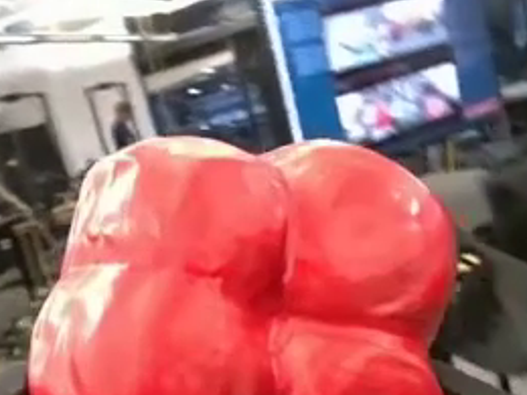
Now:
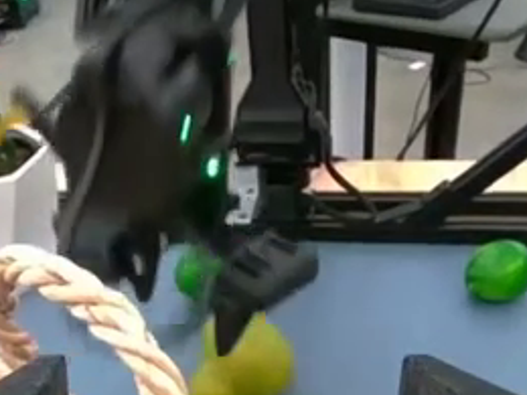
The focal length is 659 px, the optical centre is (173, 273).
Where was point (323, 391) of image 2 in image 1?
out of view
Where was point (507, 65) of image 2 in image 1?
out of view
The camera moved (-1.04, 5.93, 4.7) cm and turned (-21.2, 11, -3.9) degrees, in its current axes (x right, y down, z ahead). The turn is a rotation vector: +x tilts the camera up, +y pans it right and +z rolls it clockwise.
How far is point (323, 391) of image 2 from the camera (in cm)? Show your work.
In image 1: out of view, so can't triangulate
Depth ≈ 53.0 cm
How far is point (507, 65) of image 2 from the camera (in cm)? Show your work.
In image 1: out of view, so can't triangulate
Depth ≈ 310.8 cm
